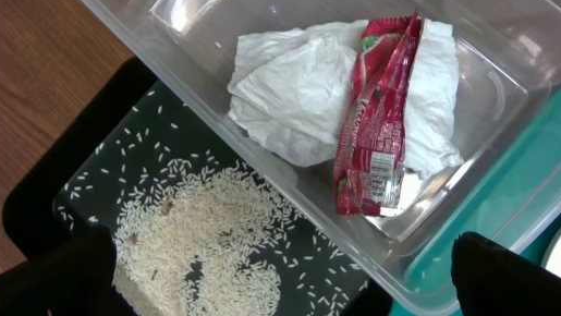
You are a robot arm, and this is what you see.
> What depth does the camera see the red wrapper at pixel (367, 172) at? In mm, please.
About 236 mm.
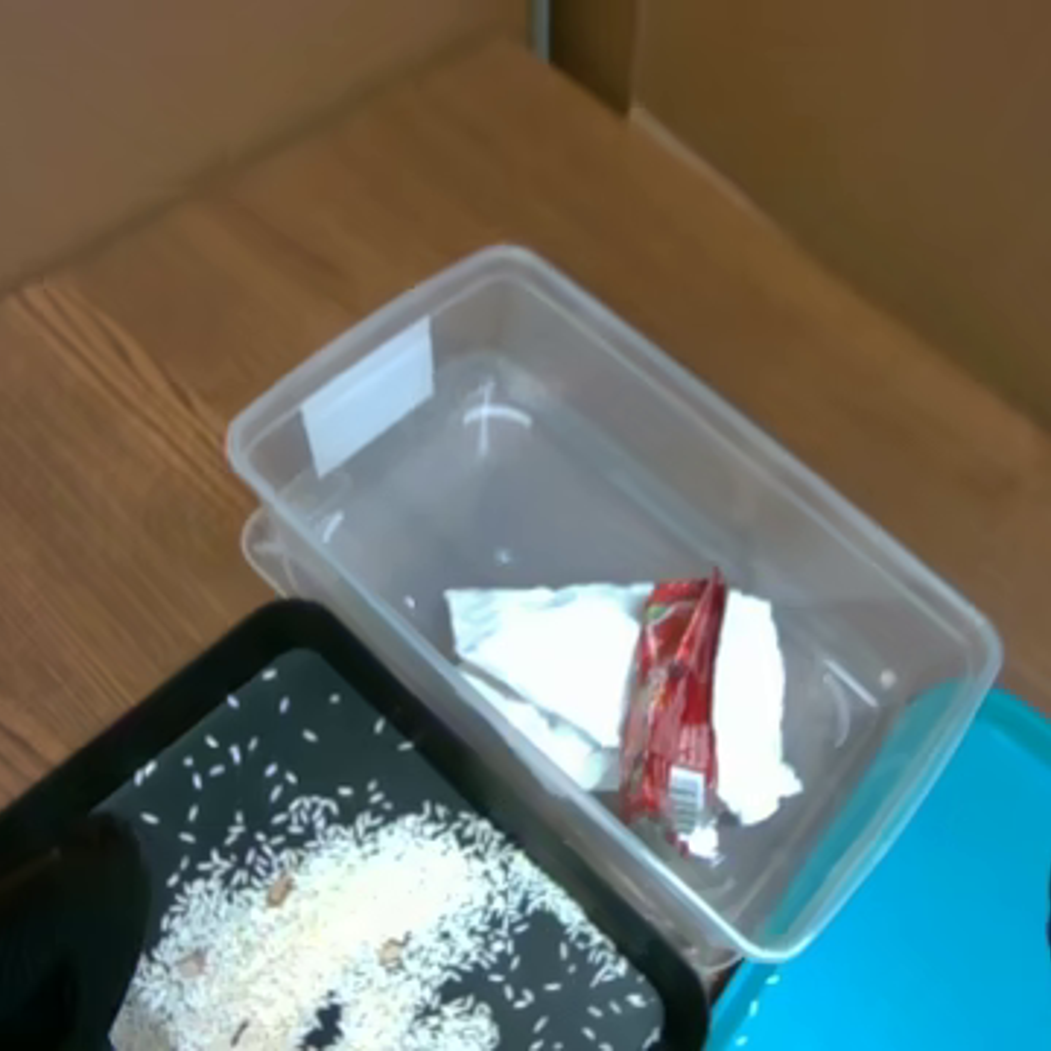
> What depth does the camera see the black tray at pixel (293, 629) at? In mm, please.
About 451 mm.
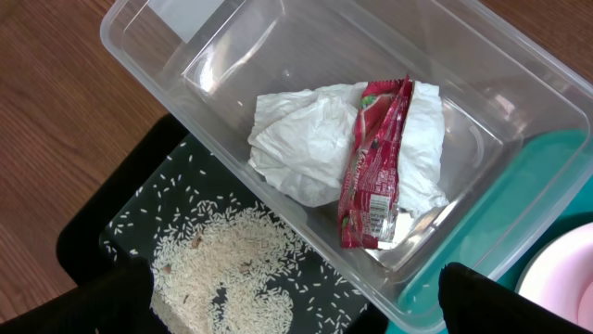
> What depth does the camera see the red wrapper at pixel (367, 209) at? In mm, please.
About 238 mm.
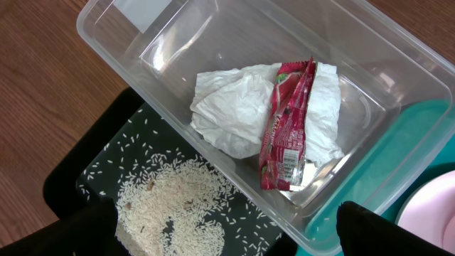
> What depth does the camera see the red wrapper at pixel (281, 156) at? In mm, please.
About 239 mm.
